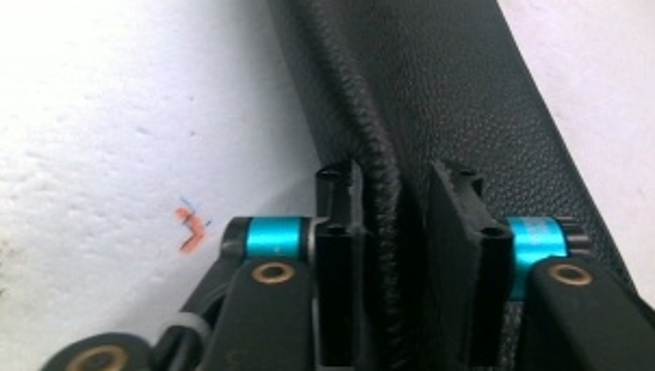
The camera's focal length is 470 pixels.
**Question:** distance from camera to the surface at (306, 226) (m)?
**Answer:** About 0.08 m from the camera.

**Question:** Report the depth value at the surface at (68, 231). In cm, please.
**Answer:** It's roughly 10 cm from the lens.

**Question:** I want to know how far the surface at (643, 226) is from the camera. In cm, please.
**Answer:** Estimated at 17 cm.

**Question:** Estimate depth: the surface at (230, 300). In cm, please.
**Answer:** That's 6 cm.

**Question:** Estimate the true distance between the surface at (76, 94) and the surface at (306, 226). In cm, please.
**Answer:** It's about 8 cm.

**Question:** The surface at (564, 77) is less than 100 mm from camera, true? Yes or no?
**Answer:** No

